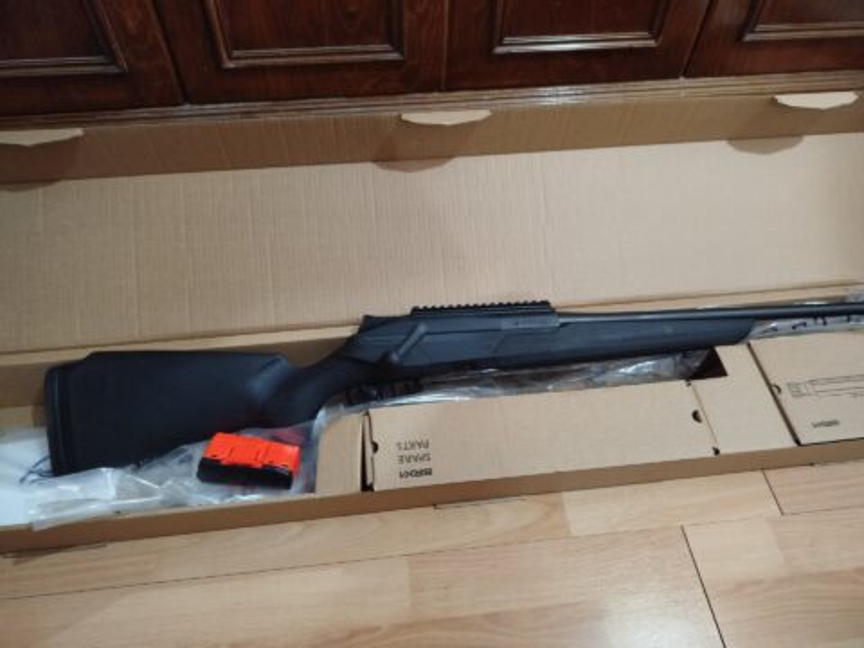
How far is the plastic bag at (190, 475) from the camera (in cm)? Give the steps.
Opposite edges: (29, 501), (317, 456)
Real size: about 28.5 cm
Size in pixels = sqrt((317 - 29)^2 + (501 - 456)^2) = 291 px
Focal length: about 600 px
Distance = focal length * real size / size in pixels = 600 * 28.5 / 291 = 58.8 cm
